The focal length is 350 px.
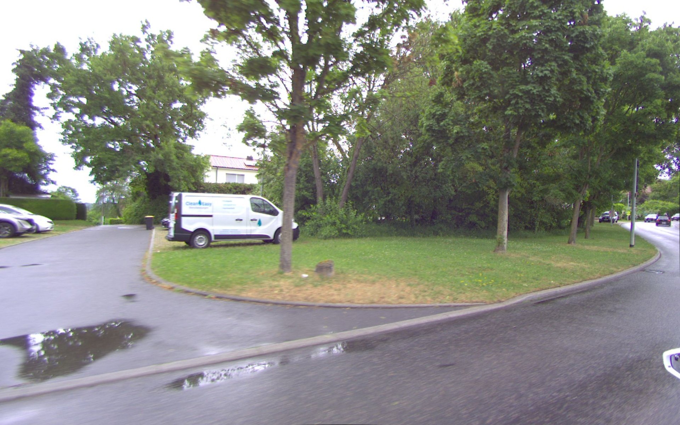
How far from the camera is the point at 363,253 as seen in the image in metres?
10.1

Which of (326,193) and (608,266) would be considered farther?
(326,193)

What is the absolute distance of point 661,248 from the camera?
17.3 meters

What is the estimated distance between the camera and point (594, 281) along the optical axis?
872cm

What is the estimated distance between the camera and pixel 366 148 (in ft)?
53.2

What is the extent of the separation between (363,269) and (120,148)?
34.4m

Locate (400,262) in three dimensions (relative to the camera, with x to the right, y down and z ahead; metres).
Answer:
(1.47, 1.18, 8.94)

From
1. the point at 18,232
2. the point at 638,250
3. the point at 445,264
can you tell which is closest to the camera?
the point at 445,264

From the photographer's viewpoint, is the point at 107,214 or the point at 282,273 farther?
the point at 107,214

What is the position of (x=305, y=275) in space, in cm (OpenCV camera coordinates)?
(-75, 118, 709)

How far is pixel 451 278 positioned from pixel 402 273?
1.04 meters

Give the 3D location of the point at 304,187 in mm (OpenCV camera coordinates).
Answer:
(-1977, -1360, 18056)

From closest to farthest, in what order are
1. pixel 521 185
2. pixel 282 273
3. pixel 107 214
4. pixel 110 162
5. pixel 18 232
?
pixel 282 273, pixel 18 232, pixel 521 185, pixel 110 162, pixel 107 214

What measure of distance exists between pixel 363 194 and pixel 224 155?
39620 millimetres

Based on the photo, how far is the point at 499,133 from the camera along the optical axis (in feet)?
39.0

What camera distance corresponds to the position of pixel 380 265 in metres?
8.60

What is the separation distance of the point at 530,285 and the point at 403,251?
12.9ft

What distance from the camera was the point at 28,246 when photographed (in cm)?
1209

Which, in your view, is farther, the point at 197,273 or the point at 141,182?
the point at 141,182

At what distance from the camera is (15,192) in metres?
29.7

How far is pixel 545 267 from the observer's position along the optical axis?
912cm

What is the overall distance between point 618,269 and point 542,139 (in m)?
5.81

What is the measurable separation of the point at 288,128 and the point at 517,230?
64.8 ft
